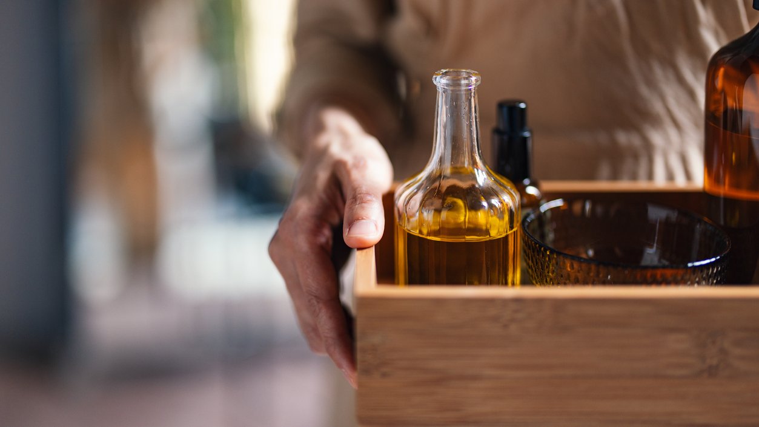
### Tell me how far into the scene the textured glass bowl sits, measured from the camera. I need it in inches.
About 25.0 in.

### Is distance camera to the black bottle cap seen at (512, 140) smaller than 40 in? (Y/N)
Y.

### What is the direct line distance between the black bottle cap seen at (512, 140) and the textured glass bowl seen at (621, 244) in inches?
About 3.5 in.

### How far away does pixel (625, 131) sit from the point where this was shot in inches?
About 31.2 in.

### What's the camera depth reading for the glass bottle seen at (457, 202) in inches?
About 23.3 in.

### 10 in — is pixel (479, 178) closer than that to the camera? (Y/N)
N.

